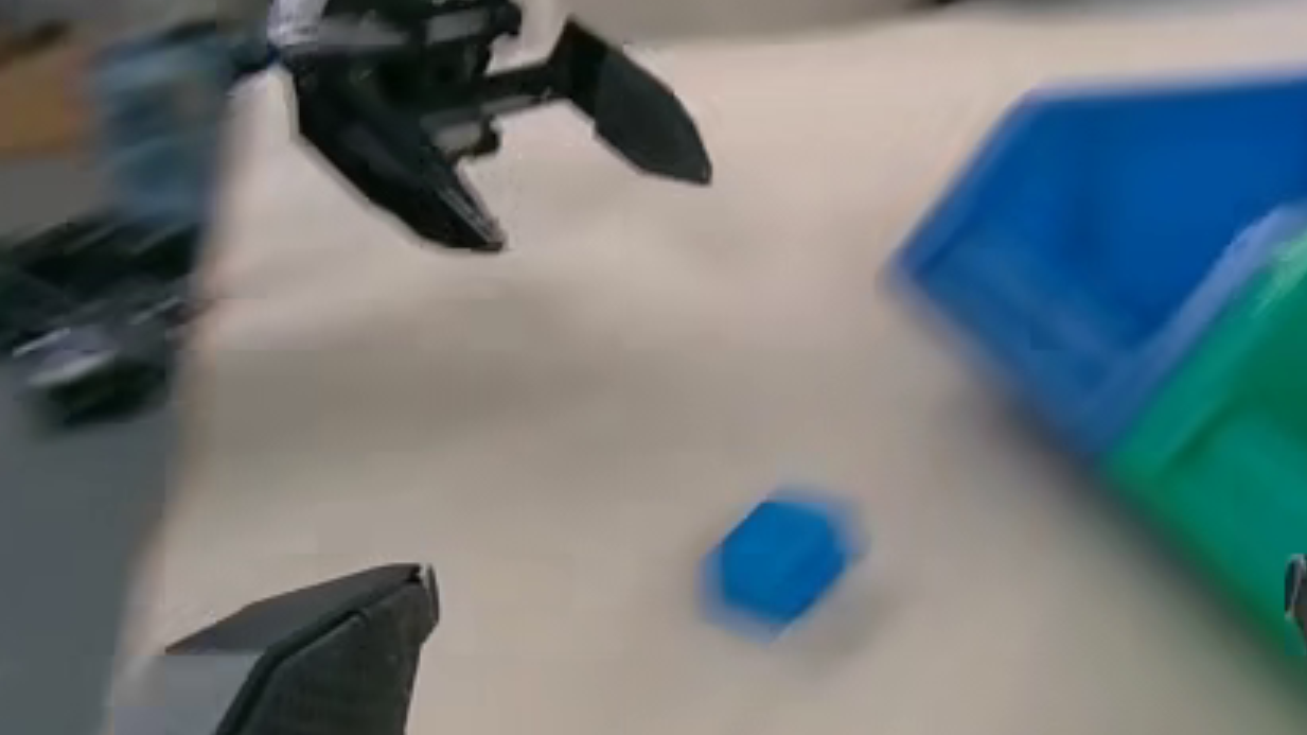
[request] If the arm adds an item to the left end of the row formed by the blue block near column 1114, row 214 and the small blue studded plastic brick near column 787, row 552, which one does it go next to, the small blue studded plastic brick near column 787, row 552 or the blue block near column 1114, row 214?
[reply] The small blue studded plastic brick.
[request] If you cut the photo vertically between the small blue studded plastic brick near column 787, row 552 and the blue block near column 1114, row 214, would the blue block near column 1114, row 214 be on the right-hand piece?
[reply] Yes.
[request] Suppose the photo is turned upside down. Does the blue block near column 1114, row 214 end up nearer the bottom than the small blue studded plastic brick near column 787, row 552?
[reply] Yes.
